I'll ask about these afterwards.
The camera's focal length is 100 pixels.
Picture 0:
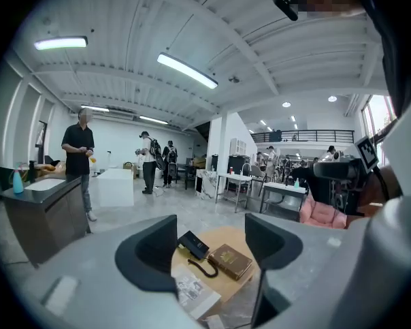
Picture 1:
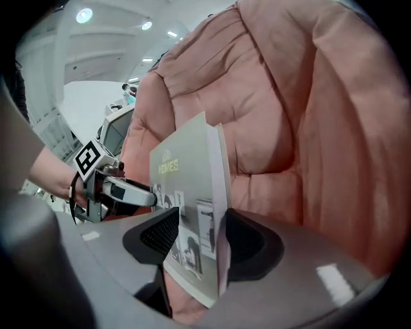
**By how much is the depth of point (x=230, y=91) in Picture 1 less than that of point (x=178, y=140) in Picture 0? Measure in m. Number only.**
5.17

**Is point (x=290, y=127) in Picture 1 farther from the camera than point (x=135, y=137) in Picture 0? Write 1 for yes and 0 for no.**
0

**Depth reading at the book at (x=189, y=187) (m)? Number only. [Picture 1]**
0.10

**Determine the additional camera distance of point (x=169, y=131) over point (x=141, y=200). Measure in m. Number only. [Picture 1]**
0.21

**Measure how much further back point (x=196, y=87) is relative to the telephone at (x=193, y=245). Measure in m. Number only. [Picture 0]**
1.63

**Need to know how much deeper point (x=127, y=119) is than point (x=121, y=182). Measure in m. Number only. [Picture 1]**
0.23

